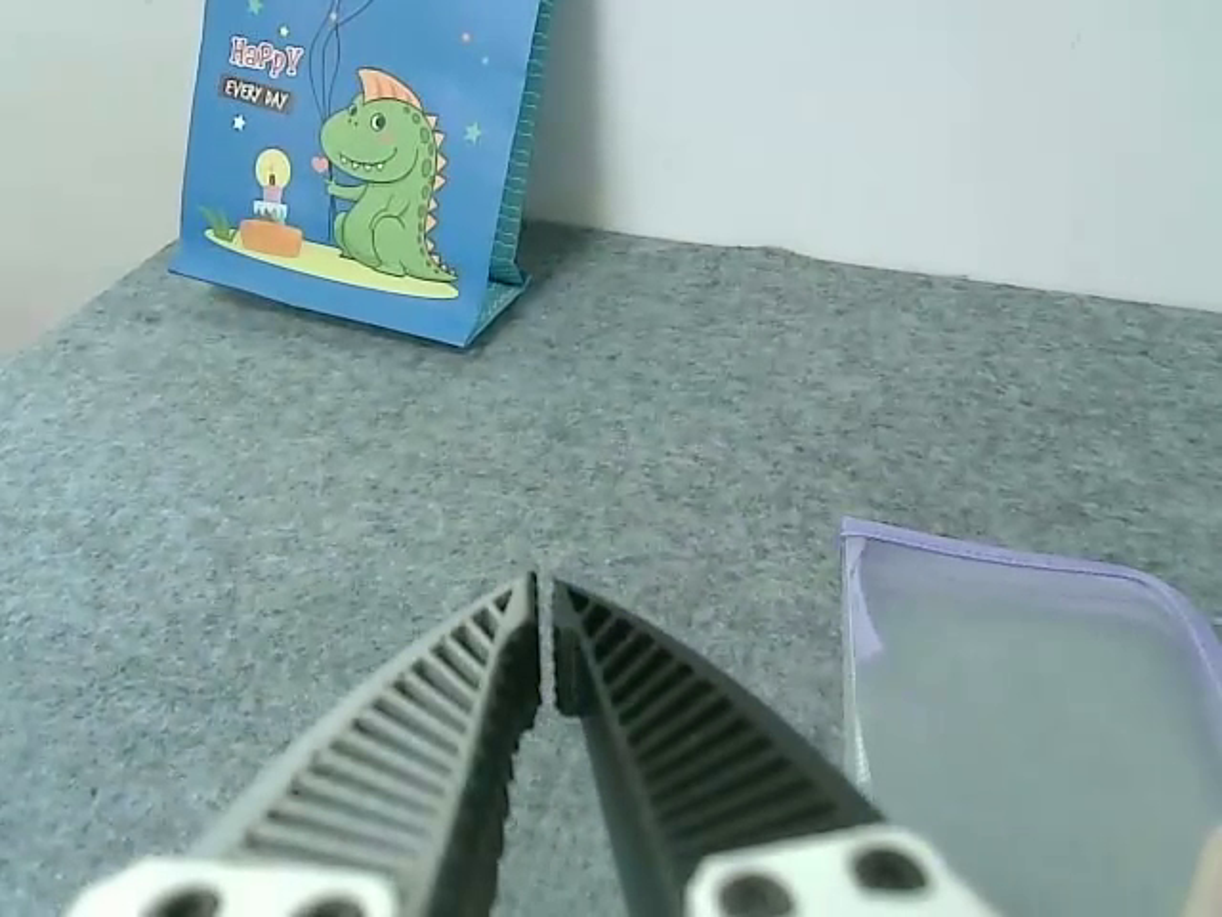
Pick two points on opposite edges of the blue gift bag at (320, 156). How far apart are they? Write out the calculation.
True size ~ 19.1 cm
Opposite edges: (187, 145), (527, 175)
Apparent size = sqrt((527 - 187)**2 + (175 - 145)**2) = 341 px
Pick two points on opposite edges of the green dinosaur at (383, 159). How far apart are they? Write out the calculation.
True size ~ 10.2 cm
Opposite edges: (375, 70), (394, 274)
Apparent size = sqrt((394 - 375)**2 + (274 - 70)**2) = 205 px
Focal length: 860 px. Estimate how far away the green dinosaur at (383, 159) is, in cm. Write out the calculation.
Depth = focal length * true size / apparent size = 860 * 10.2 / 205 = 42.8 cm
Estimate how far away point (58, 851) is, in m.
0.272
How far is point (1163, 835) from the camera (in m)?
0.261
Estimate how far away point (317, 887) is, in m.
0.071
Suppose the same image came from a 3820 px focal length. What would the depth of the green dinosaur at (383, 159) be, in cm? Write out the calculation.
Depth = focal length * true size / apparent size = 3820 * 10.2 / 205 = 190.1 cm
